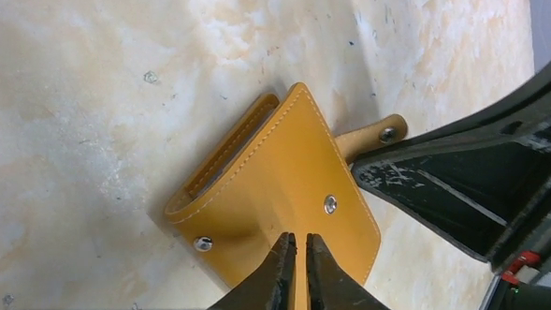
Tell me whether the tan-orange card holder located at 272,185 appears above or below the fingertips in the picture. In the picture, the tan-orange card holder located at 272,185 is above the fingertips.
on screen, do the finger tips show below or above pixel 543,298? The finger tips appear above pixel 543,298 in the picture.
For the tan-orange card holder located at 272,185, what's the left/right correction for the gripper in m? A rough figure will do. Estimate: 0.01 meters to the left.
